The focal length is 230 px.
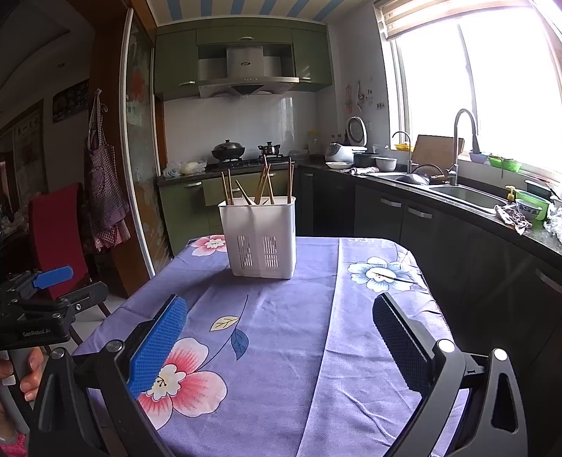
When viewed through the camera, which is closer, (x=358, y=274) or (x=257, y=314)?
(x=257, y=314)

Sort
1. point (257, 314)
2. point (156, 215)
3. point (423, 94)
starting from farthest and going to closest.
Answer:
point (156, 215), point (423, 94), point (257, 314)

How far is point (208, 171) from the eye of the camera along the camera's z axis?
6.402ft

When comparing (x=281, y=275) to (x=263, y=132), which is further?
(x=263, y=132)

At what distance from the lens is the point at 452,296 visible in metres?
0.669

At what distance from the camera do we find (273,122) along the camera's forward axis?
2388 mm

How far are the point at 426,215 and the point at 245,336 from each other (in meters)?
0.796

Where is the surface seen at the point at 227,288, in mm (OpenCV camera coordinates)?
(-107, 120, 441)

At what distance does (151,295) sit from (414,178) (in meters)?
1.291

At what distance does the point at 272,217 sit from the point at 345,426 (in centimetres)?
34.8

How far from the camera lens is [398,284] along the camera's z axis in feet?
1.344

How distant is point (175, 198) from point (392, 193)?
1.667 meters

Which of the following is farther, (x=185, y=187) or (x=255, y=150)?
(x=255, y=150)

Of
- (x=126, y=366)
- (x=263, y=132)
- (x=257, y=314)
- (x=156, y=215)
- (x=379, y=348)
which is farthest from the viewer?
(x=263, y=132)

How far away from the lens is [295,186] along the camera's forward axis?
2.089m

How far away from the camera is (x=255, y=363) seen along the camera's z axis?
0.889 ft

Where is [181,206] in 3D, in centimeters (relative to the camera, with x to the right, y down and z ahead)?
(-85.9, -19.7, 187.0)

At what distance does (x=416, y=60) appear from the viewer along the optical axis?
3.876 feet

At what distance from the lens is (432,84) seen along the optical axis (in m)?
1.149

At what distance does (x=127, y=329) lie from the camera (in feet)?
1.040

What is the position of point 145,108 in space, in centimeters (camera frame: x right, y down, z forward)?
(-113.8, -103.3, 151.7)

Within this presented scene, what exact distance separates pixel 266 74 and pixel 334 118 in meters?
0.932

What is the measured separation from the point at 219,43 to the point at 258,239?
86.52 inches
